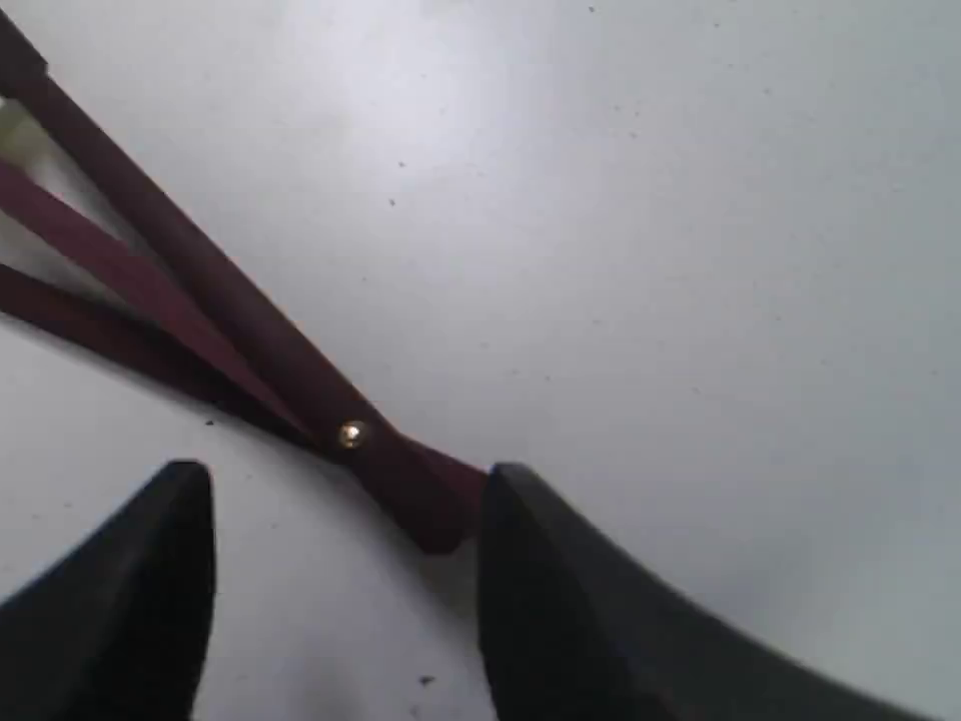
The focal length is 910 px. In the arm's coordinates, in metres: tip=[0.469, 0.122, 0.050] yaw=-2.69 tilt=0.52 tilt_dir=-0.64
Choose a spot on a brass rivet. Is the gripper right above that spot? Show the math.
Brass rivet: pixel (350, 434)
Spot straight below the gripper: (420, 496)
Error right in the image ≈ -0.014 m
Error up in the image ≈ 0.011 m
Image right, in the arm's axes = (cos(yaw), sin(yaw)) = (cos(-2.69), sin(-2.69)) = (-0.900, -0.436)
Image up, in the arm's axes = (-sin(yaw), cos(yaw)) = (0.436, -0.900)
Move = error right × image right + error up × image up = -0.014 × (-0.900, -0.436) + 0.011 × (0.436, -0.900) = (0.017, -0.004) m
New position = tip + move = (0.469, 0.122) + (0.017, -0.004) = (0.486, 0.118) m
Length of the move = √(0.017² + (-0.004)²) = 0.017 m
Lined up (within 0.02 m)? 0.017 < 0.02, so yes
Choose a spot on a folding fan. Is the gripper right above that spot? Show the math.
Folding fan: pixel (145, 280)
Spot straight below the gripper: (420, 496)
Error right in the image ≈ -0.060 m
Error up in the image ≈ 0.044 m
Image right, in the arm's axes = (cos(yaw), sin(yaw)) = (cos(-2.69), sin(-2.69)) = (-0.900, -0.436)
Image up, in the arm's axes = (-sin(yaw), cos(yaw)) = (0.436, -0.900)
Move = error right × image right + error up × image up = -0.060 × (-0.900, -0.436) + 0.044 × (0.436, -0.900) = (0.073, -0.013) m
New position = tip + move = (0.469, 0.122) + (0.073, -0.013) = (0.542, 0.109) m
Length of the move = √(0.073² + (-0.013)²) = 0.074 m
Lined up (within 0.02 m)? 0.074 ≥ 0.02, so no
